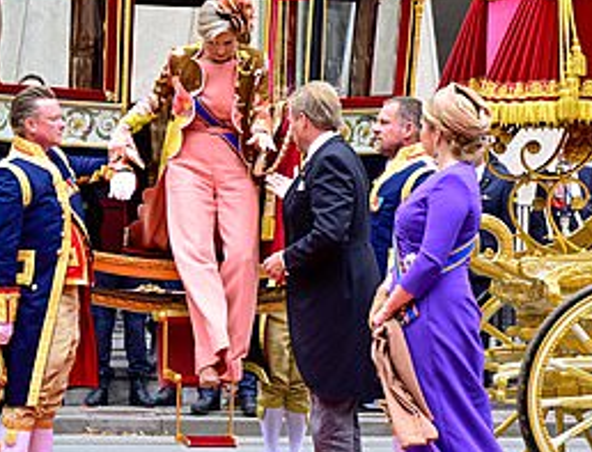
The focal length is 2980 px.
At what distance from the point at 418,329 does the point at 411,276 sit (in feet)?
0.87

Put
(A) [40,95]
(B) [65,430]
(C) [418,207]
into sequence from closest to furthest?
(C) [418,207] < (A) [40,95] < (B) [65,430]

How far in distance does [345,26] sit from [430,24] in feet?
43.3

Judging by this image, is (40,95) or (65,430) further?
(65,430)

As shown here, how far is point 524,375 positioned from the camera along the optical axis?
50.0 feet

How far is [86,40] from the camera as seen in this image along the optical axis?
1564 cm

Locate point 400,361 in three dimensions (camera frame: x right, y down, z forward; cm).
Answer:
(44, 57, 1252)

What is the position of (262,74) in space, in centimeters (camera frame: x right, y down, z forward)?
(-17, -77, 1526)

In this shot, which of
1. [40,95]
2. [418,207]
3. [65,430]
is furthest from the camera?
[65,430]

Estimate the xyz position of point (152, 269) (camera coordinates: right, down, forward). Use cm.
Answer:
(-73, 22, 1524)

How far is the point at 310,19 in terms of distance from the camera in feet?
51.7

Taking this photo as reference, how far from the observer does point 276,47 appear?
15667mm

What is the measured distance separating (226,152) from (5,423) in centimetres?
174

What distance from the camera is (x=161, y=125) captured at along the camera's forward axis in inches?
599

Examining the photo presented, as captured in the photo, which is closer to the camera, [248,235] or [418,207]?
[418,207]

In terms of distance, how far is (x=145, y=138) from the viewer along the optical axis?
50.5 ft

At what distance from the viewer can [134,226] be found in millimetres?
15362

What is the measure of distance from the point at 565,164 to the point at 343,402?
3.39 metres

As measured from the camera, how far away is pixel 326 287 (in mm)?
13739

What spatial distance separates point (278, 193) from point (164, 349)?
1046 mm

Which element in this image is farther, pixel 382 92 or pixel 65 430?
pixel 65 430

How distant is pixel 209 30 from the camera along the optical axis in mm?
14837

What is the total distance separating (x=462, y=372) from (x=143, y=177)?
10.8 feet
